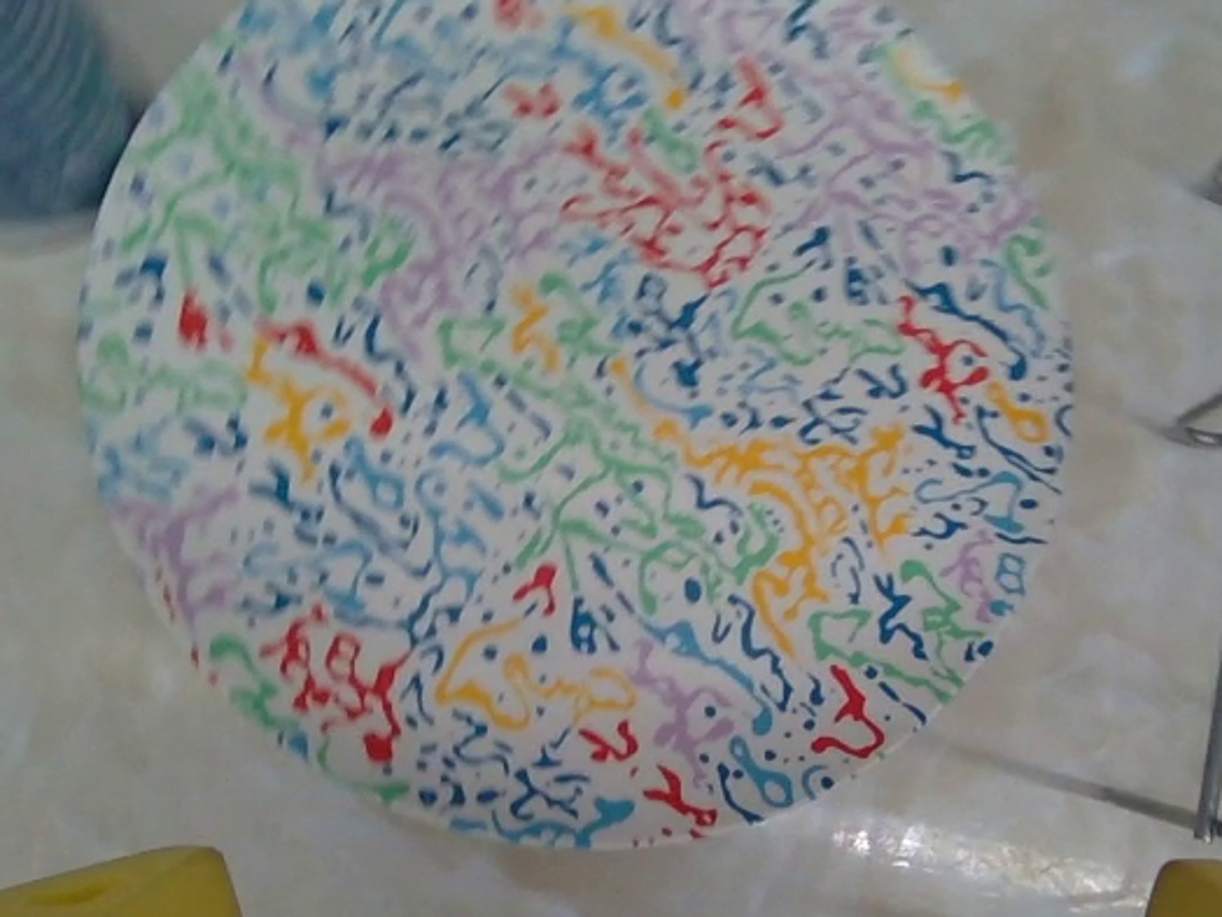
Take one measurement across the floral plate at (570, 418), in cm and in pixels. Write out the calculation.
True span ≈ 25.0 cm
Edge pixels: (87, 423), (1071, 423)
Span in pixels = 1071 − 87 = 984 px
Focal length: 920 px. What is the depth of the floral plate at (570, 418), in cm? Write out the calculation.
Depth = focal length × true span ÷ span in pixels = 920 × 25.0 ÷ 984 = 23.4 cm
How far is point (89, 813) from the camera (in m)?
0.213
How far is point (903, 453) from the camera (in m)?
0.252
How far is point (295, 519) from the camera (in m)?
0.224
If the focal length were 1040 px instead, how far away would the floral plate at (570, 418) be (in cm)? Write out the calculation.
Depth = focal length × true span ÷ span in pixels = 1040 × 25.0 ÷ 984 = 26.4 cm
